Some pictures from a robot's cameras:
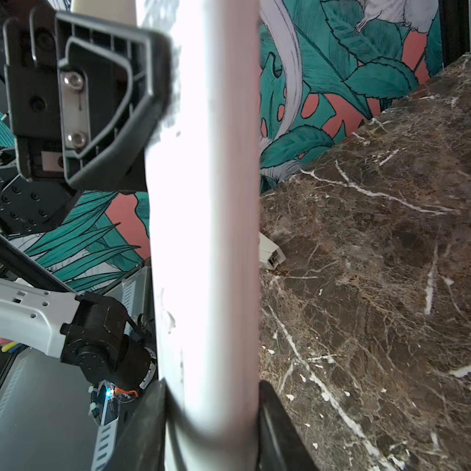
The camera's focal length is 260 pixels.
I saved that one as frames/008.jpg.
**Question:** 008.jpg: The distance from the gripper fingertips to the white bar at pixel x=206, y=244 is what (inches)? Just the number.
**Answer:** 2.4

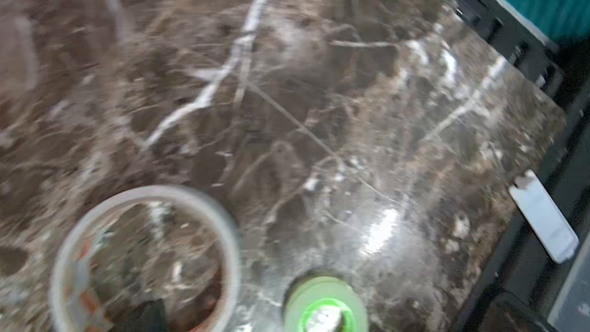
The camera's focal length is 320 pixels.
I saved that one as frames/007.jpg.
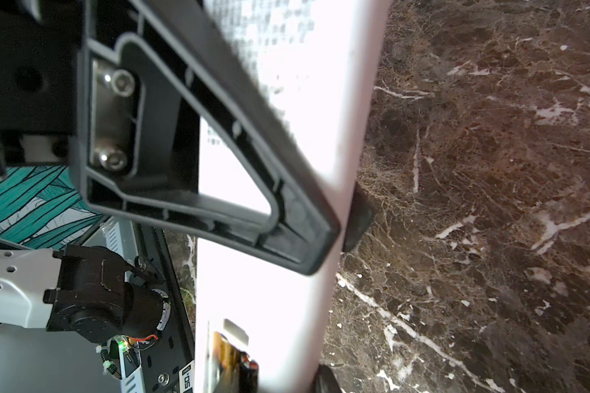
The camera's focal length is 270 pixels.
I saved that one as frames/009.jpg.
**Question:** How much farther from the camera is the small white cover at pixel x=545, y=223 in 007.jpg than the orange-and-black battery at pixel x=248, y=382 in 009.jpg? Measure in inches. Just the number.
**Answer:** 5.8

